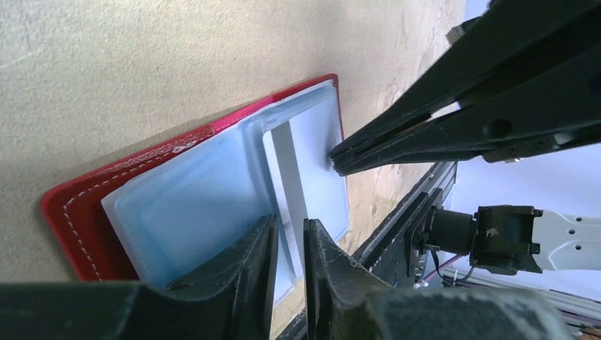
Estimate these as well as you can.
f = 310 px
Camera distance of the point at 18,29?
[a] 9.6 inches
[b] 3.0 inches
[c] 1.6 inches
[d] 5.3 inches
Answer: [b]
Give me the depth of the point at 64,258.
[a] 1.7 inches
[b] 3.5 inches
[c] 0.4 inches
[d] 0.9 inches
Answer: [b]
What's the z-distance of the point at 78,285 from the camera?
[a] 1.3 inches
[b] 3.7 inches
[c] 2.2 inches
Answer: [a]
